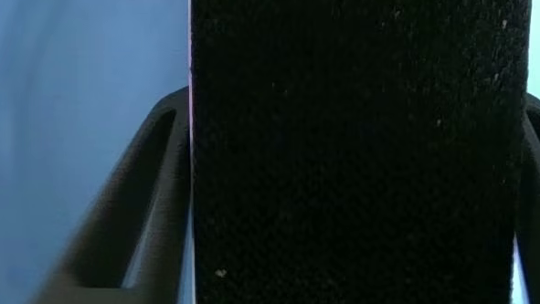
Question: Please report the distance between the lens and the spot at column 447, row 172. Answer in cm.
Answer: About 9.6 cm

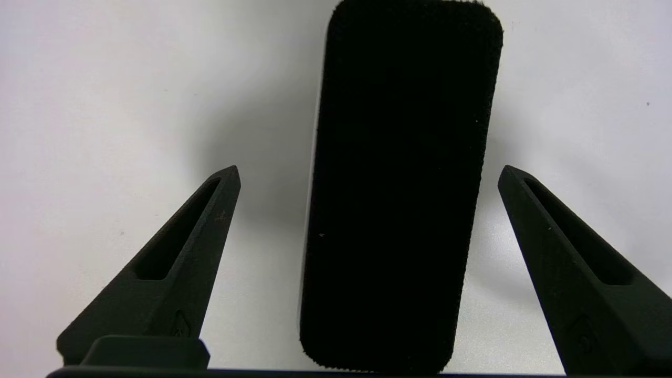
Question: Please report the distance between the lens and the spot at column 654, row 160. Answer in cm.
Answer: About 14.0 cm

